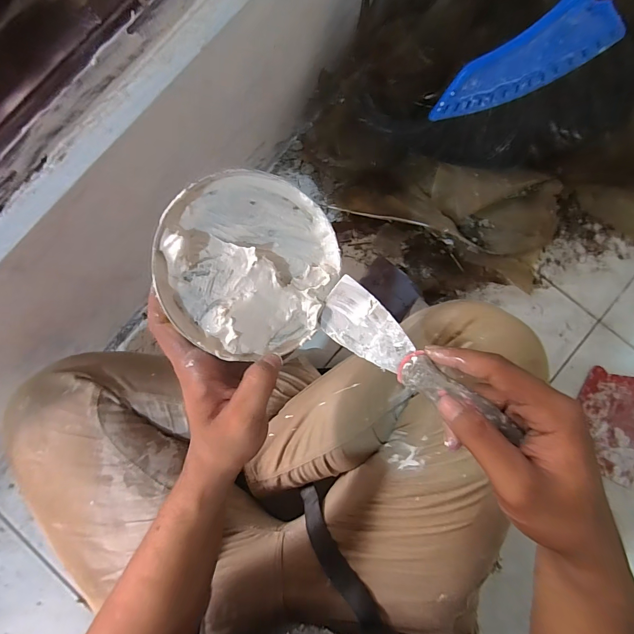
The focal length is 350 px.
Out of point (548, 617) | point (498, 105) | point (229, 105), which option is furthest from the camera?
point (498, 105)

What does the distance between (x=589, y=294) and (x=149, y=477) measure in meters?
0.733

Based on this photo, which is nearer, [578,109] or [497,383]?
[497,383]

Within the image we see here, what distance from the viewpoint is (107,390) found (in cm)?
41.7

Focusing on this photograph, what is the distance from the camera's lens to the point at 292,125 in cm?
59.4

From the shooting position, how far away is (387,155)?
1.968 feet

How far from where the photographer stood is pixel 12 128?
304mm

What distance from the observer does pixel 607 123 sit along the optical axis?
0.543m

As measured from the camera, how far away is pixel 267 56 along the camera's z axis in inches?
16.89

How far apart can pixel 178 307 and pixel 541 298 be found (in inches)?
23.73

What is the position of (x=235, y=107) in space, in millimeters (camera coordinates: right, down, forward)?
(-107, -274, 450)

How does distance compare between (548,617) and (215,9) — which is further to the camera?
(215,9)

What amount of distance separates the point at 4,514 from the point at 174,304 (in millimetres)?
659

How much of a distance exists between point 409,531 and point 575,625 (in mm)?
141

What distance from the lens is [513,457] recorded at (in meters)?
0.215

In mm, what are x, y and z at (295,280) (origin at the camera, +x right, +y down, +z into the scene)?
(-19, -31, 299)

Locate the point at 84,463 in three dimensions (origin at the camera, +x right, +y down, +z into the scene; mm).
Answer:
(-260, 163, 395)

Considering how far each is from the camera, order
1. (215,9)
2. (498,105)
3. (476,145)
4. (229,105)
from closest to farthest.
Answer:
1. (215,9)
2. (229,105)
3. (498,105)
4. (476,145)

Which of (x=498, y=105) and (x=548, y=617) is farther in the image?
(x=498, y=105)

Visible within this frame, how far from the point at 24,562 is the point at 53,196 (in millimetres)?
642

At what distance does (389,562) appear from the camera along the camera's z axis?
38.2cm

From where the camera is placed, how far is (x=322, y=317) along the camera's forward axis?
0.993 ft

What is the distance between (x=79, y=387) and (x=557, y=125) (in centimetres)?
76.4
